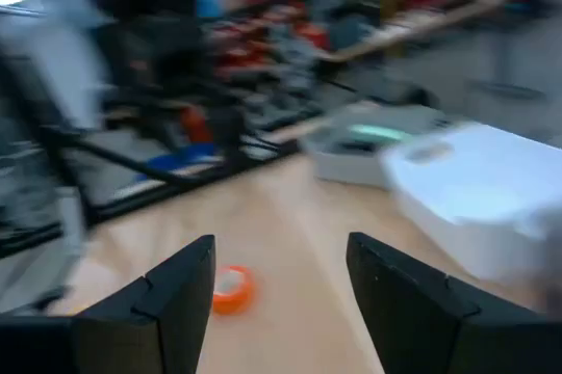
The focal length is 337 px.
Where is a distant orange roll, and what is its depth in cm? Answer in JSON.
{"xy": [232, 291], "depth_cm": 39.9}
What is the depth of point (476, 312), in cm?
5.8
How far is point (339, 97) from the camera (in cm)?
347.2
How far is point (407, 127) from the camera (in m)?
0.564
